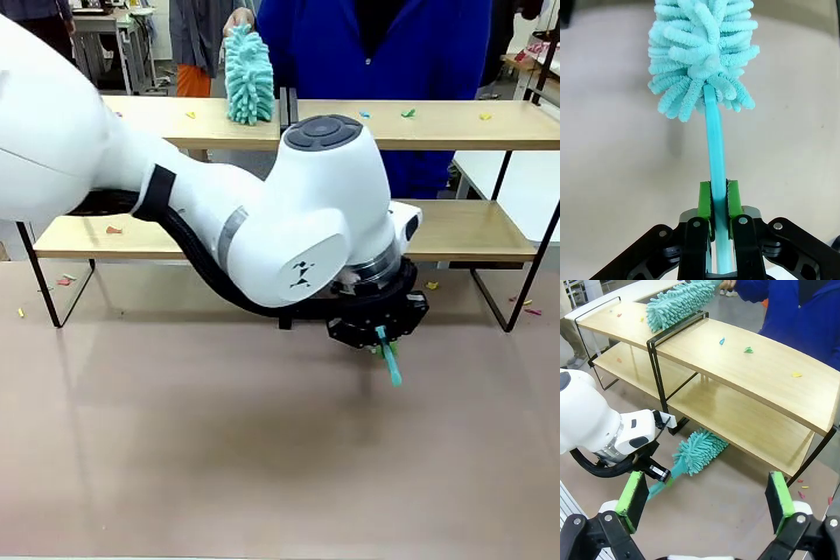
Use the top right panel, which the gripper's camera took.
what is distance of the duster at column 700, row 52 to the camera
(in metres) The duster at column 700, row 52 sits about 0.111 m away.
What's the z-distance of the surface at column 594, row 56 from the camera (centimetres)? Around 19.1 cm.
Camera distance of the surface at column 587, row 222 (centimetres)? The camera is 22.3 cm from the surface at column 587, row 222.
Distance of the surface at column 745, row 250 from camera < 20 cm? yep
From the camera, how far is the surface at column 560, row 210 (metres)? Its depth is about 0.211 m.
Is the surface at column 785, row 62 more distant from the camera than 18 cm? yep
